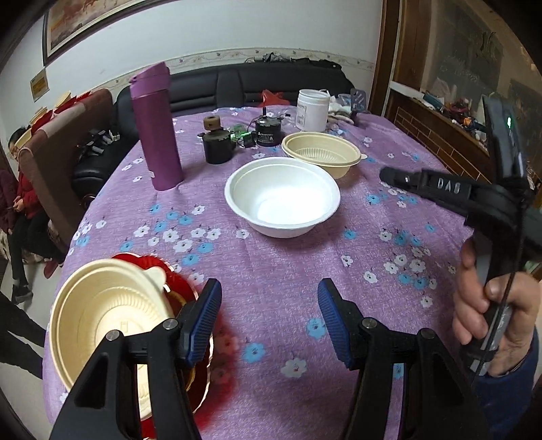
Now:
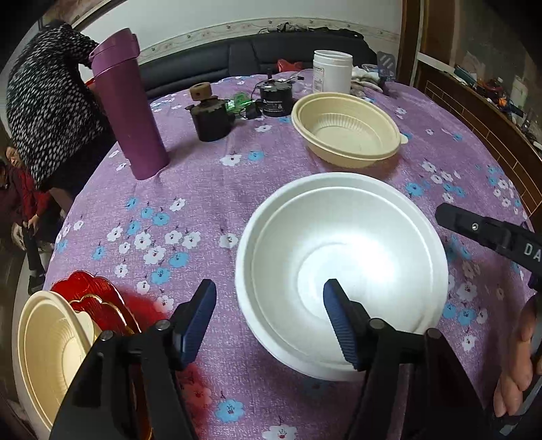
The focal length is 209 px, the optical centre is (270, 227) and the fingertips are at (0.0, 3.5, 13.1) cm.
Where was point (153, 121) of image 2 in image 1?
[175, 142]
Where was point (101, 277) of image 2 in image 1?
[148, 256]
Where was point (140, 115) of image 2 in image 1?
[167, 136]
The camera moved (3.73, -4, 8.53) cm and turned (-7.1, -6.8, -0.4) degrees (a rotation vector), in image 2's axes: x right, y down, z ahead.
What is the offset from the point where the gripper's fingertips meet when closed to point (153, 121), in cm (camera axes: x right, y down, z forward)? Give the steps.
In image 1: (175, 142)
Lens distortion: too large to triangulate
Depth by eye ≈ 23.2 cm
Right of the camera ≈ -16.4 cm
Down from the camera ≈ -15.1 cm
Offset = (right, down, depth) − fingertips = (-16.4, -15.1, 23.2) − (0.0, 3.5, 13.1) = (-16.4, -18.6, 10.1) cm
Between the fingers? no
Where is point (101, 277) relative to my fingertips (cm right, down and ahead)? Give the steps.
In image 1: (148, 256)
Lens distortion: too large to triangulate
Depth by eye ≈ 13.3 cm
Right of the camera ≈ -14.6 cm
Down from the camera ≈ 4.3 cm
Offset = (right, down, depth) − fingertips = (-14.6, 4.3, 13.3) − (0.0, 3.5, 13.1) = (-14.6, 0.8, 0.2) cm
Between the fingers? no
